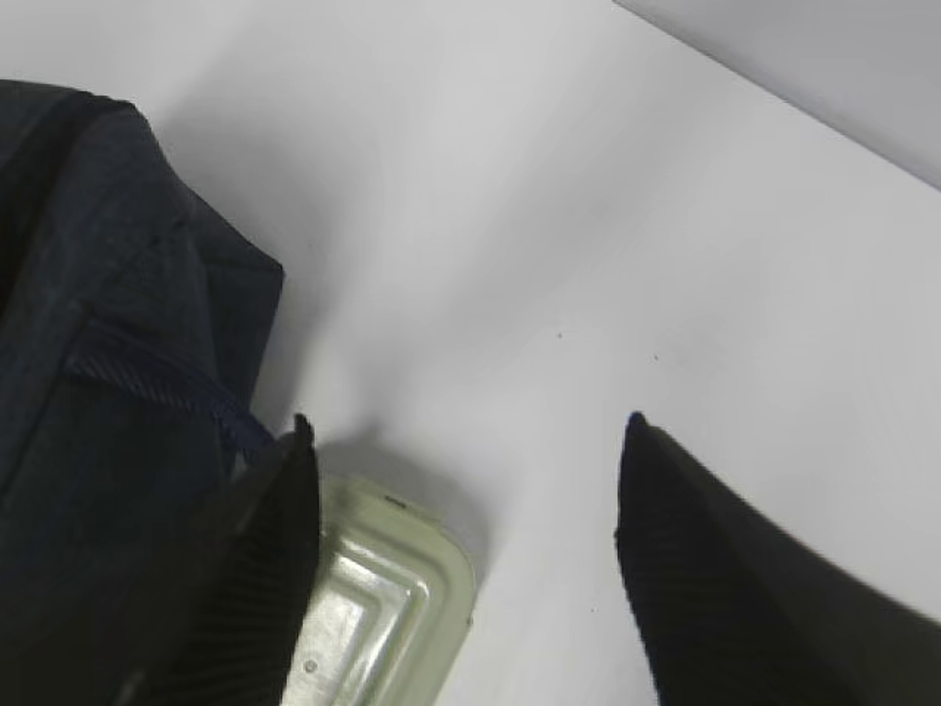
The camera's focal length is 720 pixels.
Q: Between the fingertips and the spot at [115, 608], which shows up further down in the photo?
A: In the photo, the spot at [115, 608] appears further down.
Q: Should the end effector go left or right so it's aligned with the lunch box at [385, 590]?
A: Pretty sure it's left.
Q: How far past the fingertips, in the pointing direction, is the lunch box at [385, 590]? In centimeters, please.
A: 11.9 centimeters forward.
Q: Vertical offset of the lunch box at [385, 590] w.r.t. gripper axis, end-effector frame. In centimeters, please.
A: Moving 14.0 centimeters down aligns it.
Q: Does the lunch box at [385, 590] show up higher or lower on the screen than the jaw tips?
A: The lunch box at [385, 590] is lower in the image.
